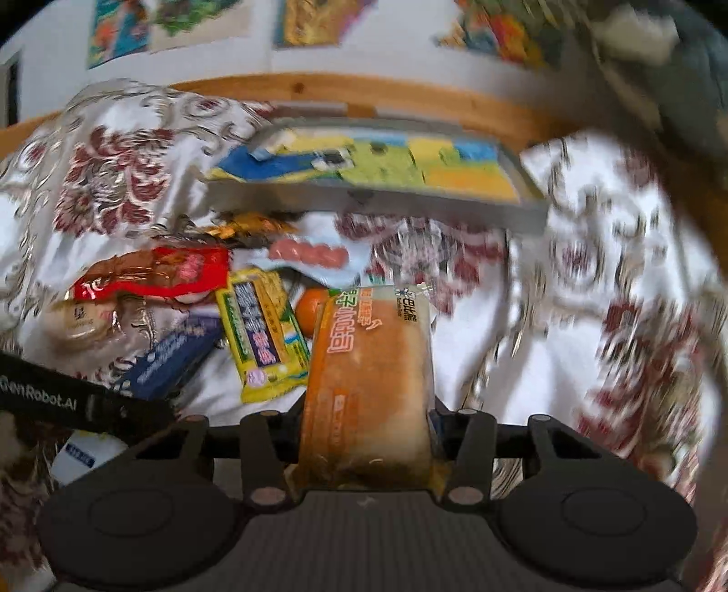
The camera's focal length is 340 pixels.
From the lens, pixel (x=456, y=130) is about 47.4 cm away.
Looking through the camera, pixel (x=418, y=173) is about 39.7 cm away.
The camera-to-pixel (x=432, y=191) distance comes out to 28.6 cm.
